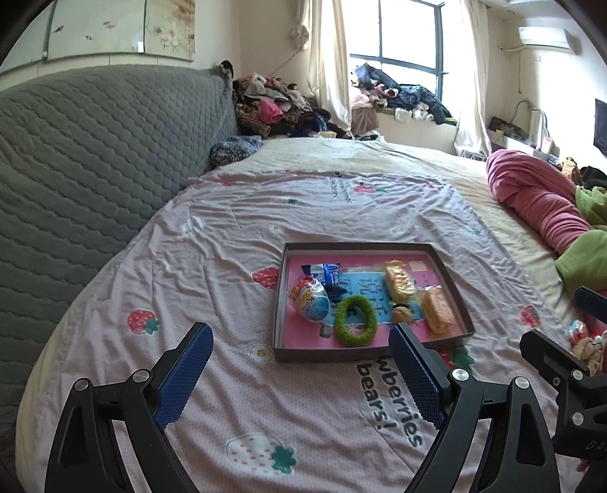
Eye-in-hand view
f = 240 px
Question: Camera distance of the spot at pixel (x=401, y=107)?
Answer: around 228.2 centimeters

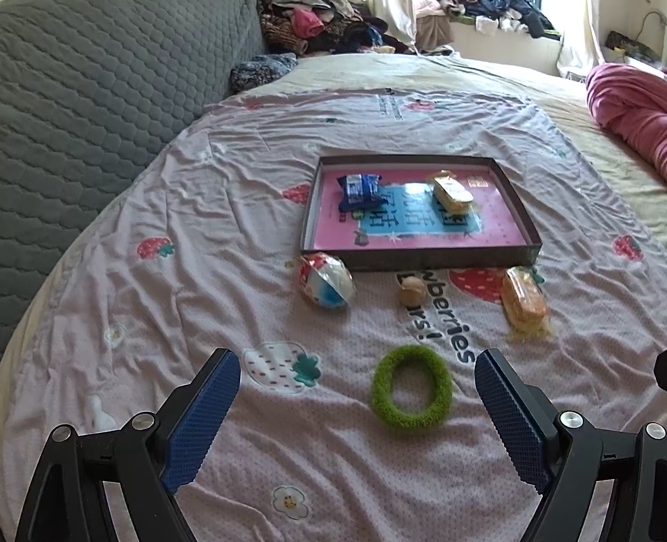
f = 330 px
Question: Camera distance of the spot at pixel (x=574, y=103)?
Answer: around 86.5 centimeters

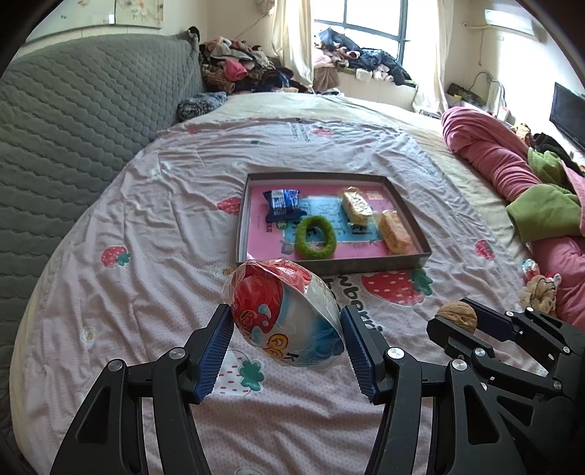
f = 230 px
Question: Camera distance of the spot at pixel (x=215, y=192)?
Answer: around 44.0 centimeters

